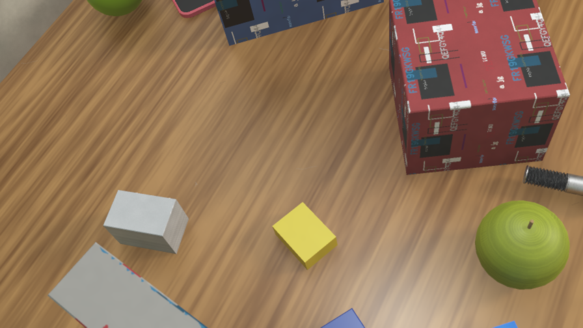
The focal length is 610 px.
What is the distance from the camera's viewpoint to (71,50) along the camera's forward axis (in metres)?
0.658

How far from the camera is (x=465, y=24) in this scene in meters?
0.479

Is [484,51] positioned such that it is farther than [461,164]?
No

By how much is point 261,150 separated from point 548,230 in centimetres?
25.4

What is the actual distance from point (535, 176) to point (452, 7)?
151mm

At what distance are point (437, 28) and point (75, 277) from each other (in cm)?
32.6

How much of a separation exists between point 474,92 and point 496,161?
91 millimetres

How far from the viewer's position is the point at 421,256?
484 millimetres

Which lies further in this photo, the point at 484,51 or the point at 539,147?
the point at 539,147

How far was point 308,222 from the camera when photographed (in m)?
0.495

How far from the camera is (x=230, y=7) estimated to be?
586mm

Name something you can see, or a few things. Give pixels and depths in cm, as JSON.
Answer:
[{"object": "box", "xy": [473, 82], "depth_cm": 45.0}, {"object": "block", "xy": [146, 221], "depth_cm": 49.2}, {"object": "bolt", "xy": [554, 180], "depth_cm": 48.2}]

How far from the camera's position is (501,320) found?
451 millimetres

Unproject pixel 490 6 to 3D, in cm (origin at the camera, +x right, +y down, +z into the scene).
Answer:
(15.9, -12.6, 48.5)

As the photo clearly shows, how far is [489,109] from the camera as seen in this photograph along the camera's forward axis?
1.458 feet

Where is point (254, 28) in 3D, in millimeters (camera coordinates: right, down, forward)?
(-38, -138, 616)

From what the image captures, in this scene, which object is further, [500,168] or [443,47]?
[500,168]

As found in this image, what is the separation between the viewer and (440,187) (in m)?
0.513
